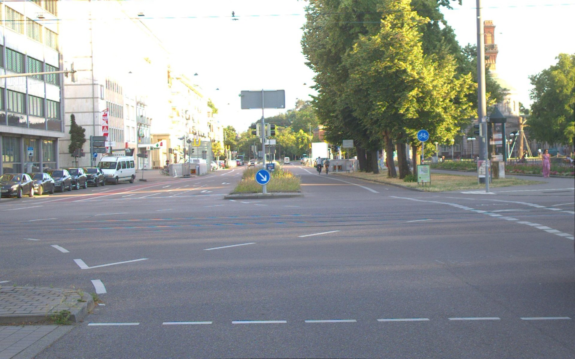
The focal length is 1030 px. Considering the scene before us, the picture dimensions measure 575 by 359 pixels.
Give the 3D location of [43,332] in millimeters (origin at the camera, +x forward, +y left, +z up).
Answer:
(9409, 2221, -1429)

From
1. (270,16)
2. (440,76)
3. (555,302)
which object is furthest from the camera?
(440,76)

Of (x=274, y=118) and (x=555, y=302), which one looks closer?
(x=555, y=302)

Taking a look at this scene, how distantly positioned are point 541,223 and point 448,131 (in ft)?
120

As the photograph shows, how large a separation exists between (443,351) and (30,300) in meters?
4.67

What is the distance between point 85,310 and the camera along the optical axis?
10.1 m

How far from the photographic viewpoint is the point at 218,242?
19.0 m

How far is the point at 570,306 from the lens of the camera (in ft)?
36.1

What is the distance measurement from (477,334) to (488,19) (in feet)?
147

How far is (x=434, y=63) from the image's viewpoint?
60.4m

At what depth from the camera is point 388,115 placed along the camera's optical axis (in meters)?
60.3

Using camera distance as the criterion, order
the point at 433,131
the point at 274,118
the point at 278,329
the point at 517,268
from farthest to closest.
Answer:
the point at 433,131 → the point at 274,118 → the point at 517,268 → the point at 278,329

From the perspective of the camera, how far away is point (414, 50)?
190ft

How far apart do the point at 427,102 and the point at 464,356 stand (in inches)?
2078

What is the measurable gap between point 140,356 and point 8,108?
7341 centimetres

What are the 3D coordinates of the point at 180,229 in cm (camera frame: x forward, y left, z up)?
(2277, 233, -117)

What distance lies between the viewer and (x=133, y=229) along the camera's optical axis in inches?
907

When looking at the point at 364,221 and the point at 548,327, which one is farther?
the point at 364,221

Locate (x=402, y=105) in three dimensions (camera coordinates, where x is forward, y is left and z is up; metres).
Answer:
(61.14, -6.94, 4.16)

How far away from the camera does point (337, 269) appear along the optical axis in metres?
14.7

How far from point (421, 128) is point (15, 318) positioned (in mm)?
49484

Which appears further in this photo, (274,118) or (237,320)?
(274,118)

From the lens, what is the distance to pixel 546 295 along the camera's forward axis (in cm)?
1183
